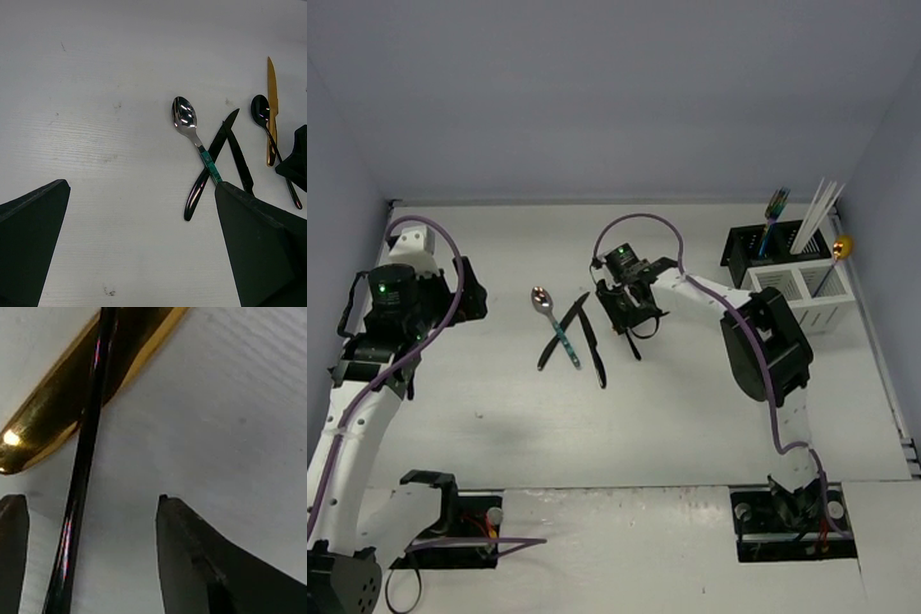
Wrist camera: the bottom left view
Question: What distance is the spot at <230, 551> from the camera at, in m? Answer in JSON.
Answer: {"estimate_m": 0.104}

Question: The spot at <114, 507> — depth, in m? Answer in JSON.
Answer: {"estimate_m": 0.156}

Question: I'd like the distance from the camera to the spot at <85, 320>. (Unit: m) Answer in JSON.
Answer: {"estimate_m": 0.132}

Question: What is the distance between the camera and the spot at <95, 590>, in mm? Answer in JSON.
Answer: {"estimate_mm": 169}

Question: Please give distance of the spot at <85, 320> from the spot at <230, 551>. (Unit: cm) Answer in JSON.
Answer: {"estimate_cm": 6.5}

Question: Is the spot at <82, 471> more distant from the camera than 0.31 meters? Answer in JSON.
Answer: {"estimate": false}

